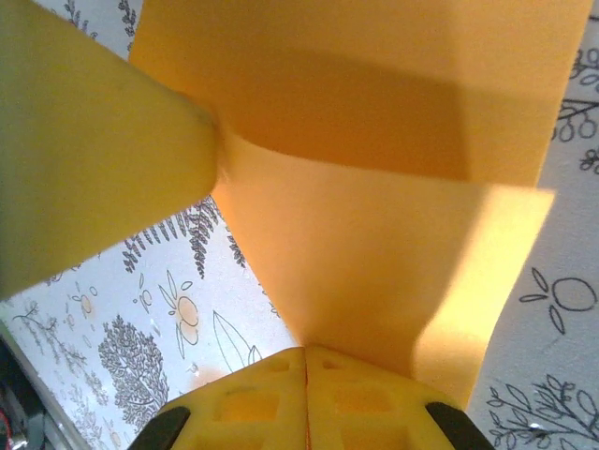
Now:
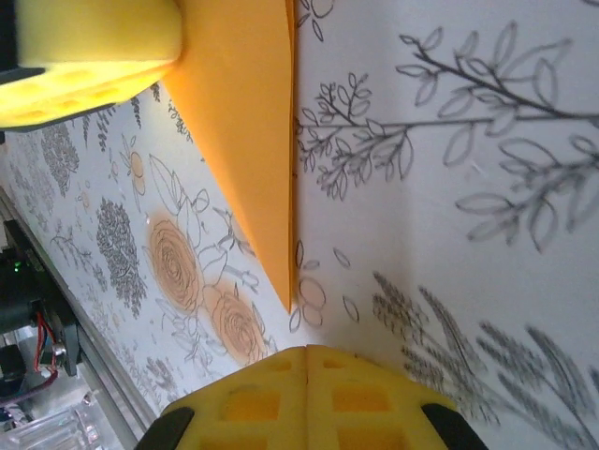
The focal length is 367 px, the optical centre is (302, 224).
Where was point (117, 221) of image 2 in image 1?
[140, 349]
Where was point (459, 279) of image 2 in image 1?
out of view
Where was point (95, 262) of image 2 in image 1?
[92, 371]
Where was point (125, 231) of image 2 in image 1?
[153, 365]
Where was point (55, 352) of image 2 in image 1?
[13, 444]
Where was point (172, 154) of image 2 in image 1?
[256, 328]
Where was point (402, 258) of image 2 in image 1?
out of view
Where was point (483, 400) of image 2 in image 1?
out of view
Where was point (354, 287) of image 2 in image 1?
out of view
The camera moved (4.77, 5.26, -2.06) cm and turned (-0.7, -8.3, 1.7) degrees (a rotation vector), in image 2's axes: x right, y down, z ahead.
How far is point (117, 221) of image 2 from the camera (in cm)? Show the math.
Match in image 1: (140, 349)
Lens distortion: small
Without the rotation = (140, 349) rotated by (0.7, 8.3, -1.7) degrees = (204, 342)
Disparity in y = 342 - 221 = 121 px
Pixels from centre = 342 - 224 = 118 px
Depth = (focal length * move down - pixels from centre * move ahead) / disparity = (367 * 5.26 - 118 * (-2.06)) / 121 = (1930.42 - (-243.08)) / 121 = 2173.5 / 121 = 18.0 cm
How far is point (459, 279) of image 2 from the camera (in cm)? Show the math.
Match in image 1: out of view, so can't triangulate
Depth by eye ≈ 6.5 cm
